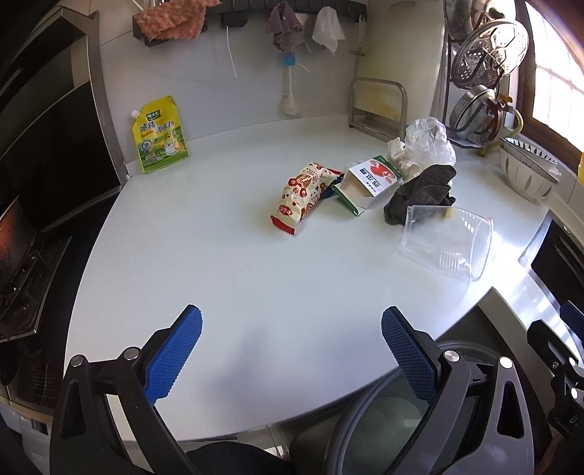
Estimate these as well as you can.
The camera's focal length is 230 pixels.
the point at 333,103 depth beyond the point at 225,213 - 263 mm
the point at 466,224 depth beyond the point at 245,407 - 131 mm
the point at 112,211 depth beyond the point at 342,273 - 128 mm
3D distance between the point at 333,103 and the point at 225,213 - 502 mm
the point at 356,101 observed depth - 544 mm
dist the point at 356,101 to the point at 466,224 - 493 mm
